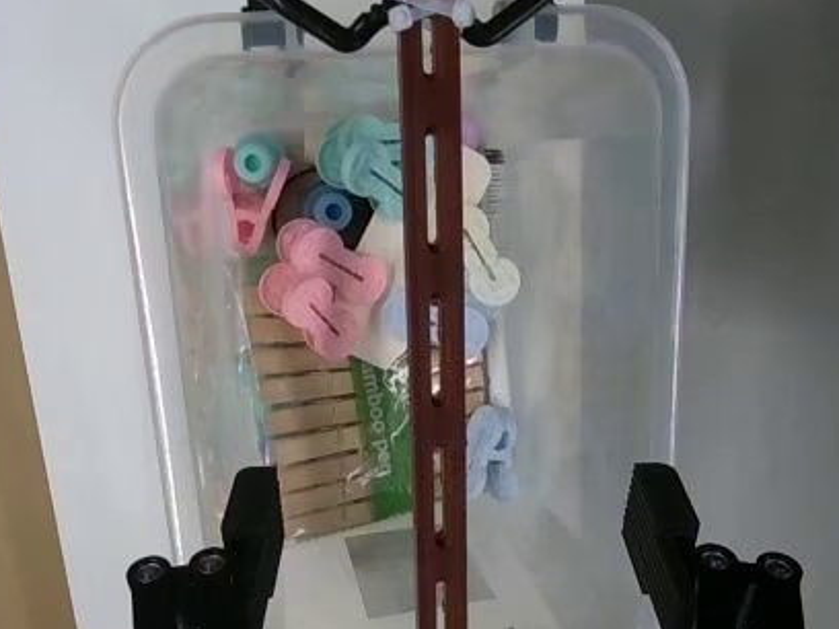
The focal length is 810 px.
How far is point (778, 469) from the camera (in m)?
1.201
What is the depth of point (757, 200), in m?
1.099
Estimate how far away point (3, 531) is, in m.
0.478
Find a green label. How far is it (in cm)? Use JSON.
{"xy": [377, 387], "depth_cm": 42.0}
